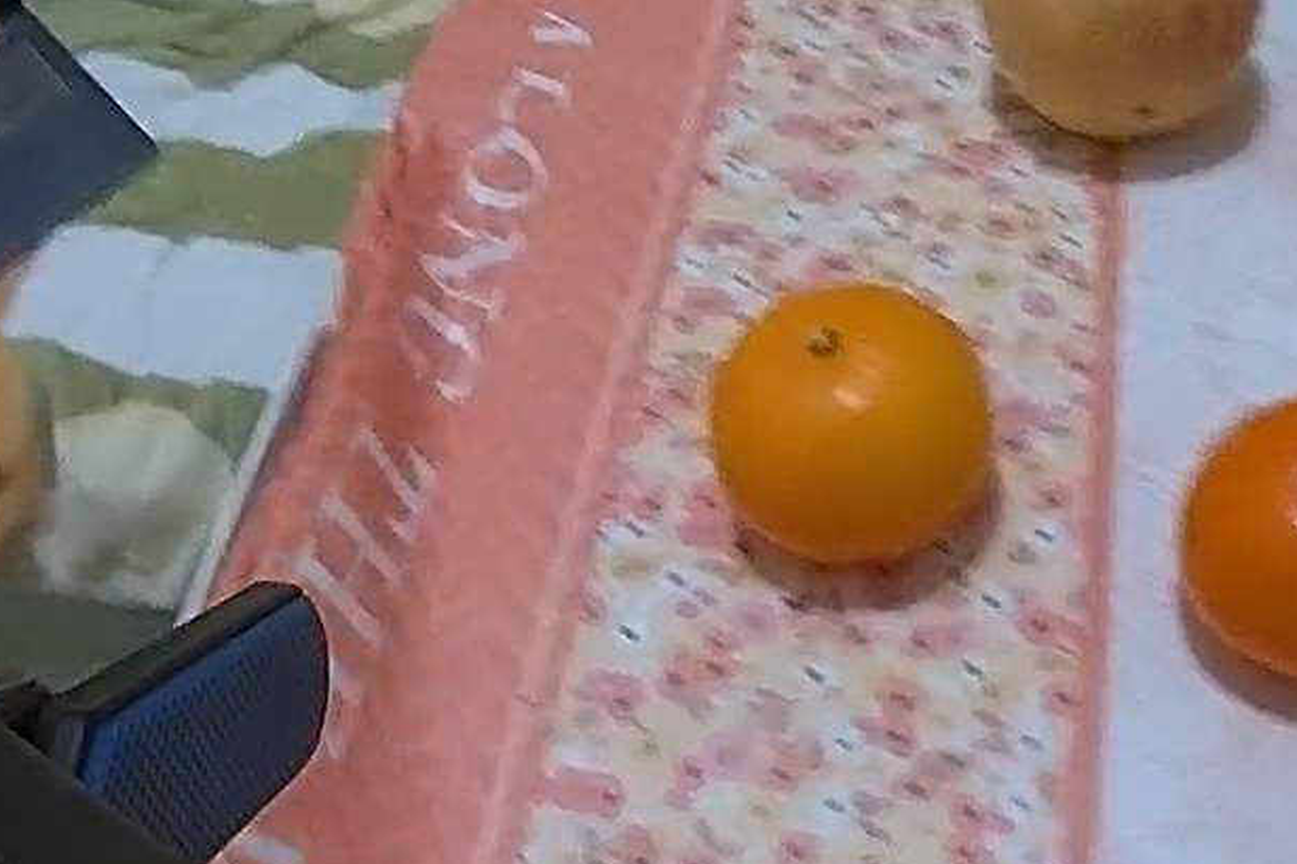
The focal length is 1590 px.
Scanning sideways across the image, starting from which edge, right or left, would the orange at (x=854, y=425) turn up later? left
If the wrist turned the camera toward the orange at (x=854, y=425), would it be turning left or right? right
